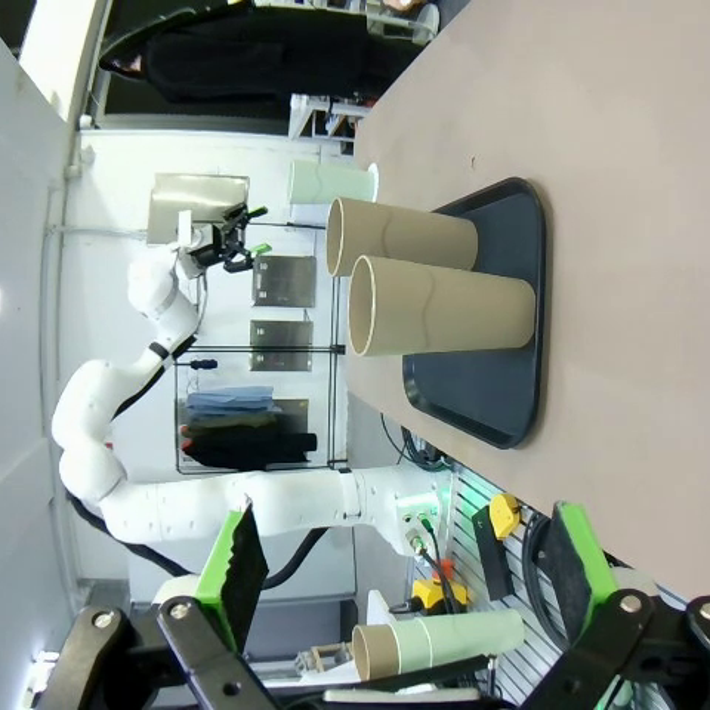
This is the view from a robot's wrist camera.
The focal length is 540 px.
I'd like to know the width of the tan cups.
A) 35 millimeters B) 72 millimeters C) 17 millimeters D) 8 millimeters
B) 72 millimeters
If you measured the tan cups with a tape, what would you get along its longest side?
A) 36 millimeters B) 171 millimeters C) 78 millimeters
B) 171 millimeters
